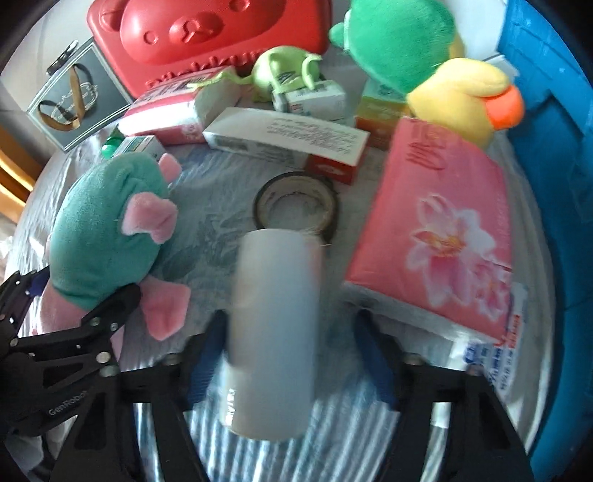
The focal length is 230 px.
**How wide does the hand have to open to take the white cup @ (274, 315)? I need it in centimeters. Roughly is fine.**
About 4 cm

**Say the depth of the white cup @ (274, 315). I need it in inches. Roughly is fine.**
About 4 in

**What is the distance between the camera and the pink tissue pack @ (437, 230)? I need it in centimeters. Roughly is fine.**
About 8 cm

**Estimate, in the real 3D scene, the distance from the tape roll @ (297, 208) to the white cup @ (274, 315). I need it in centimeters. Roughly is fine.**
About 8 cm

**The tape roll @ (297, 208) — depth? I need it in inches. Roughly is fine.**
About 6 in

